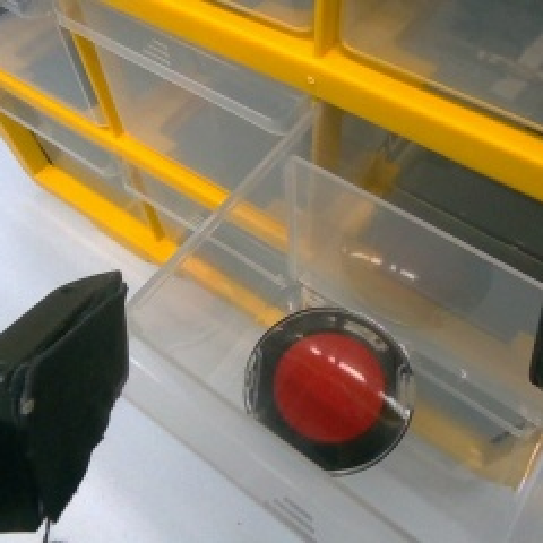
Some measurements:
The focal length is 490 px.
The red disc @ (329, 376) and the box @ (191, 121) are 11.6cm apart.
